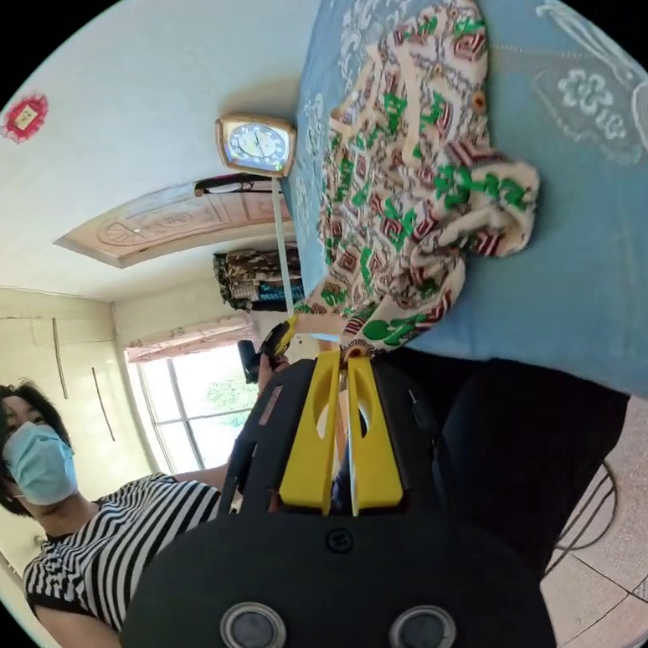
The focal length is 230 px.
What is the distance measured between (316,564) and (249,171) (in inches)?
50.47

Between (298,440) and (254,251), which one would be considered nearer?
(298,440)

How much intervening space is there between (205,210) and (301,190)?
42.03 inches

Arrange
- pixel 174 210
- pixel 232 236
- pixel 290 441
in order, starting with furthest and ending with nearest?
pixel 232 236 → pixel 174 210 → pixel 290 441

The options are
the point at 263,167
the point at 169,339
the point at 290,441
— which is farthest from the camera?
the point at 169,339

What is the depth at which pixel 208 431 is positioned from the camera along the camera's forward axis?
3.039 m

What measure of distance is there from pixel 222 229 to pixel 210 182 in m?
0.835

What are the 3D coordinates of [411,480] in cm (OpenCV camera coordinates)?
(2.5, 4.5, 5.5)

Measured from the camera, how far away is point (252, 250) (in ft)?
7.044

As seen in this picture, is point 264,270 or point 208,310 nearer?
point 264,270

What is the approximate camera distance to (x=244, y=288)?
2173 mm

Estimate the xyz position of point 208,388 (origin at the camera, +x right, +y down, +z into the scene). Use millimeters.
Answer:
(-1661, 856, 3020)

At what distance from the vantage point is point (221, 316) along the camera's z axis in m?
2.886

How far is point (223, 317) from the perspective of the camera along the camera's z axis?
2.877 metres

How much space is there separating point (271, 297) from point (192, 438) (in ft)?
8.244

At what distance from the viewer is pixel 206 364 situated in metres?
2.998

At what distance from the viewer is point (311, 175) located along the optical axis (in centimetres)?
65.3

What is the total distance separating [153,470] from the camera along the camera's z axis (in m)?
2.477

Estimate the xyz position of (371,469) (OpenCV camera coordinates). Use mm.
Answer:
(14, 43, 60)

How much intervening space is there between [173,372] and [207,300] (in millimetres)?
1143

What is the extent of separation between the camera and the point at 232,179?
1118mm

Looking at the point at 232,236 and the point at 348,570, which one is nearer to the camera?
the point at 348,570

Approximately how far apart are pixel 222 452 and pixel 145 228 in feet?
10.358
